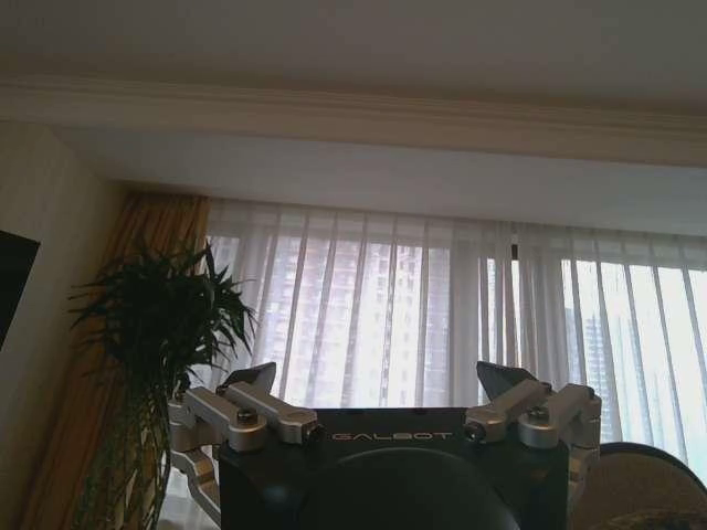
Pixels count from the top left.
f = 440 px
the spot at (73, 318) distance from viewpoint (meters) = 2.22
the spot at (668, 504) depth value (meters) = 1.60
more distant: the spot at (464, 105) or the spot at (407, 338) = spot at (407, 338)
